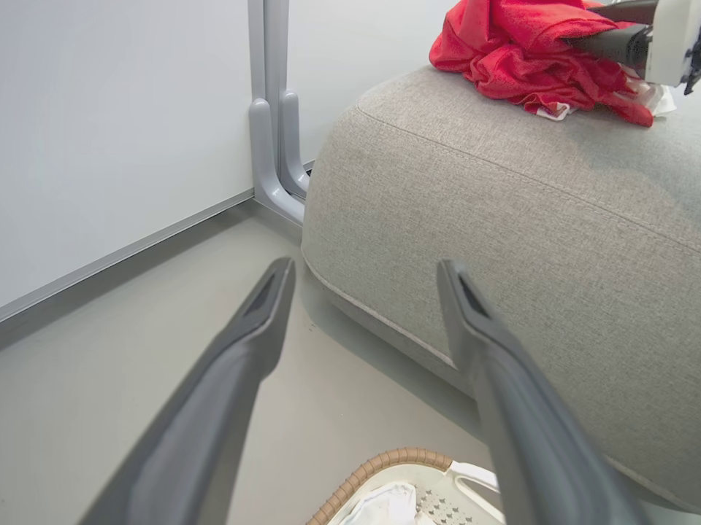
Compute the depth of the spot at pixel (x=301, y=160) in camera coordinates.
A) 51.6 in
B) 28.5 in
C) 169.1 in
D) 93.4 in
B
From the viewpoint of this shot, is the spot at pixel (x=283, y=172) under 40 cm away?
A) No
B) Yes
A
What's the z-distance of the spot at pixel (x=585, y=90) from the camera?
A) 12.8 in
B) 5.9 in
A
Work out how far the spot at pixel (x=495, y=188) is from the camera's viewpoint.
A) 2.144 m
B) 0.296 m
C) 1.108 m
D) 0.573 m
B
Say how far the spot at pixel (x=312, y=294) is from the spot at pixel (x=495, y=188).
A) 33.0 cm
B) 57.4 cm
A
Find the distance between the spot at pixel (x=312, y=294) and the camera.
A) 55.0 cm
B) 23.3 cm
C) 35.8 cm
A
